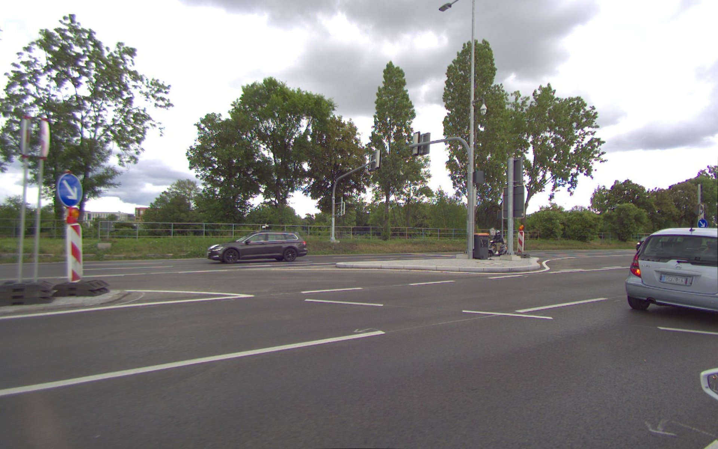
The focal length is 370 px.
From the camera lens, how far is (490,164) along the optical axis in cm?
3647

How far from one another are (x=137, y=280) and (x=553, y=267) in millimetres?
13537

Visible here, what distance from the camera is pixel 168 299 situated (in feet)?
23.3

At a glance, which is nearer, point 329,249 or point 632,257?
point 632,257

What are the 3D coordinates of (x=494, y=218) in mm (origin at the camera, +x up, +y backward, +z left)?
(1215, -54679, -19760)

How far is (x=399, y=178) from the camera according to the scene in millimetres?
31737

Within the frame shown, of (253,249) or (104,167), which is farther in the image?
(104,167)

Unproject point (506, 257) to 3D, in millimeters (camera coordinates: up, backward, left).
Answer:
(-1227, -15406, -6051)

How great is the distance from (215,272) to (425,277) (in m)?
6.62

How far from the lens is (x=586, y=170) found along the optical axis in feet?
158

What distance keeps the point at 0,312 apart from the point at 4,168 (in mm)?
28959

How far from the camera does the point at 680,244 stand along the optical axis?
705 centimetres

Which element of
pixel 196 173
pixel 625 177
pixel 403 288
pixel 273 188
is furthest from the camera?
pixel 625 177

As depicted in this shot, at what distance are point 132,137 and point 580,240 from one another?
48885 mm

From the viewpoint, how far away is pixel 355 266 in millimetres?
13202

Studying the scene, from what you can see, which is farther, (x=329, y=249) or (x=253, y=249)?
(x=329, y=249)

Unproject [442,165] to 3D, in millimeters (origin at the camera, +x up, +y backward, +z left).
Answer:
(6275, -39317, -8684)

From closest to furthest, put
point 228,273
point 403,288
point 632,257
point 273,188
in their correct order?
point 632,257 → point 403,288 → point 228,273 → point 273,188

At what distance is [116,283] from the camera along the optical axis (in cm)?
955

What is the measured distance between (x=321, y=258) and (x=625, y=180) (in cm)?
6752

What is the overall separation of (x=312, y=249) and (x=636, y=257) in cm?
1442

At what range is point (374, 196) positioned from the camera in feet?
140

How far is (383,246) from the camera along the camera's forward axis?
99.4 feet
